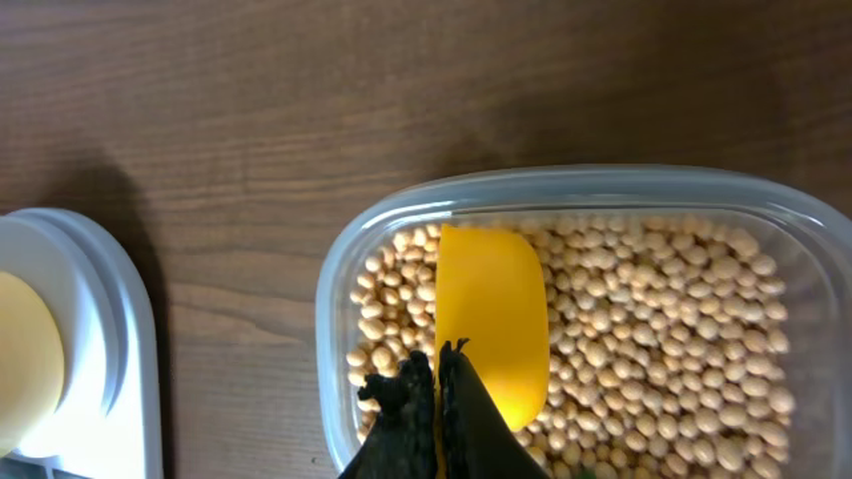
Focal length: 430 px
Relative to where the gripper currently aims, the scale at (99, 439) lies 19cm to the left and 14cm down.
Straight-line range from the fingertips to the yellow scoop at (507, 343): 3cm.
